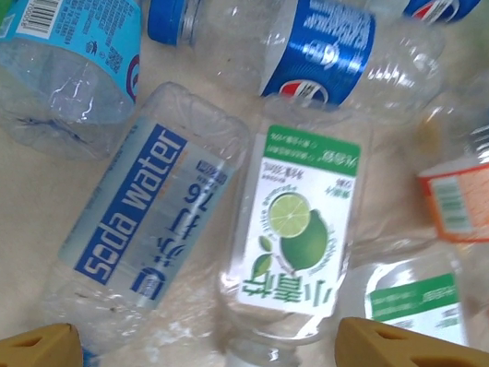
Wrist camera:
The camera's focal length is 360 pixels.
**With columns numbered from the right edge, is the column shift that would bring the barcode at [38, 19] to the centre negative or positive?**
negative

**After a horizontal mirror of the image, is the blue cap at [167, 4] found to the left or right of the barcode?**
left

